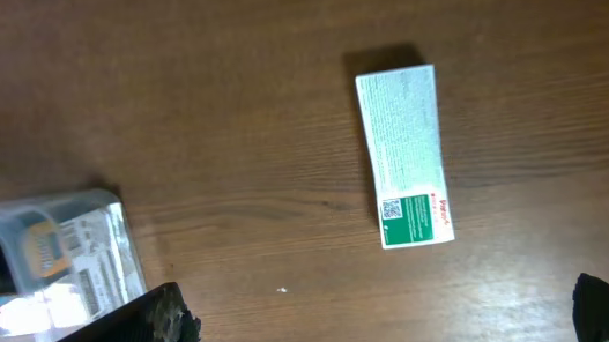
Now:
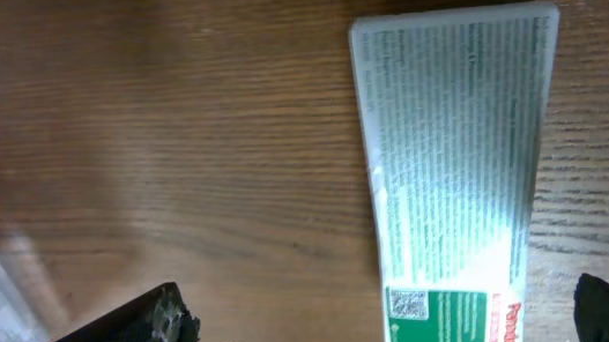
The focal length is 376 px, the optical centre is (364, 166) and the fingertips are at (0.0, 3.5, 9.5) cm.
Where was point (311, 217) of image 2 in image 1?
[334, 183]
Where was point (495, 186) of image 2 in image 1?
[421, 137]
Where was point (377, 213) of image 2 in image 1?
[372, 159]
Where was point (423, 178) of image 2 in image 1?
[390, 137]
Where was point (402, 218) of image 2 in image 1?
[383, 158]
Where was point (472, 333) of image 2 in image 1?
[425, 222]
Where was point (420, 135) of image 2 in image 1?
[387, 118]
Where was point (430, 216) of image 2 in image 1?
[396, 155]
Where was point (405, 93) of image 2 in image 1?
[379, 101]
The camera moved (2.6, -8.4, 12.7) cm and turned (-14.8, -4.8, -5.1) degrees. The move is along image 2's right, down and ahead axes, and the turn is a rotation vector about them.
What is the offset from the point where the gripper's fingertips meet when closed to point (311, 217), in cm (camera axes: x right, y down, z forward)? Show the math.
Match in image 1: (334, 183)
Lens distortion: small
Corrected for the turn = (334, 183) rotated by (14.8, 4.8, 5.1) degrees = (368, 83)
Shift in y = 83 - 217 = -134 px
Pixels from centre = 83 - 166 = -83 px
Depth = (focal length × move down - pixels from centre × move ahead) / shift = (376 × (-8.4) - (-83) × 12.7) / (-134) = (-3158.4 - (-1054.1)) / (-134) = -2104.3 / (-134) = 15.7 cm
Right of the camera = (x - centre x) × depth / focal length = (311 - 364) × 15.7 / 376 = -2.2 cm
Down from the camera = (y - centre y) × depth / focal length = (217 - 166) × 15.7 / 376 = 2.1 cm
From the fingertips = (right, down, depth) - fingertips = (-2.2, 2.1, 15.7) - (0.0, 3.5, 9.5) = (-2.2, -1.4, 6.2) cm
Would the fingertips close on that exact spot? no
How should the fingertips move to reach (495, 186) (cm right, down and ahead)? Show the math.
Match in image 1: (421, 137)
Lens distortion: small
Corrected for the turn = (421, 137) rotated by (14.8, 4.8, 5.1) degrees = (465, 41)
Shift in y = 41 - 186 = -145 px
Pixels from centre = 41 - 166 = -125 px
Depth = (focal length × move down - pixels from centre × move ahead) / shift = (376 × (-8.4) - (-125) × 12.7) / (-145) = (-3158.4 - (-1587.5)) / (-145) = -1570.9 / (-145) = 10.8 cm
Right of the camera = (x - centre x) × depth / focal length = (495 - 364) × 10.8 / 376 = 3.8 cm
Down from the camera = (y - centre y) × depth / focal length = (186 - 166) × 10.8 / 376 = 0.6 cm
From the fingertips = (right, down, depth) - fingertips = (3.8, 0.6, 10.8) - (0.0, 3.5, 9.5) = (3.8, -2.9, 1.3) cm
Would the fingertips close on that exact spot? no
